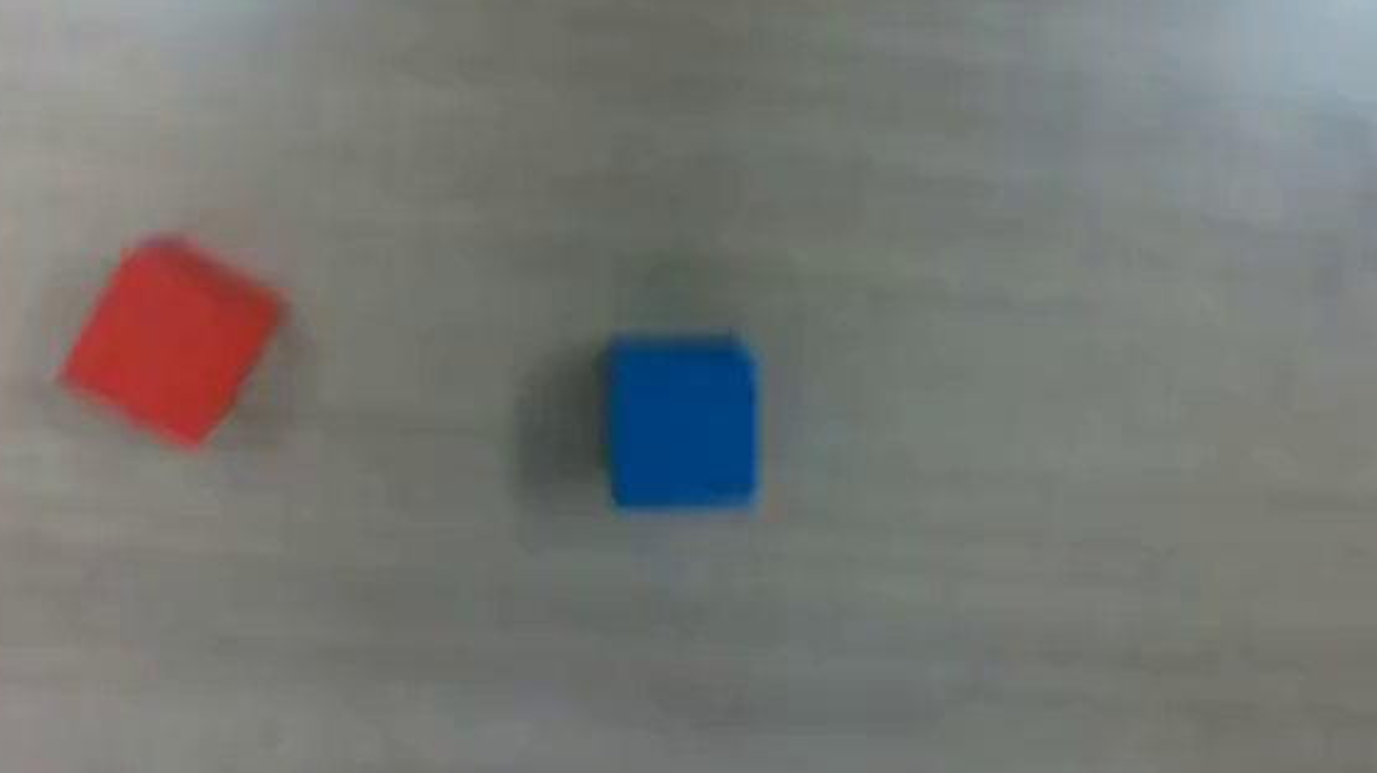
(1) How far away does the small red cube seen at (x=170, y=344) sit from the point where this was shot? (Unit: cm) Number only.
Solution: 25.2
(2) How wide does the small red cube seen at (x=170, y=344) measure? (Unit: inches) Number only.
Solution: 1.0
